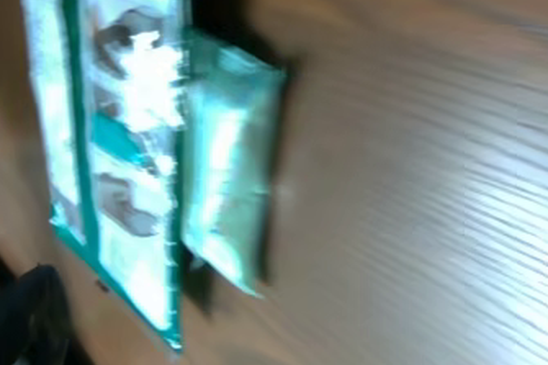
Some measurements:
narrower than 20 mm, the package at (236,85)?
Answer: no
Let me know the depth of the package at (236,85). In millimeters, please. Roughly is fine.
Answer: about 230 mm
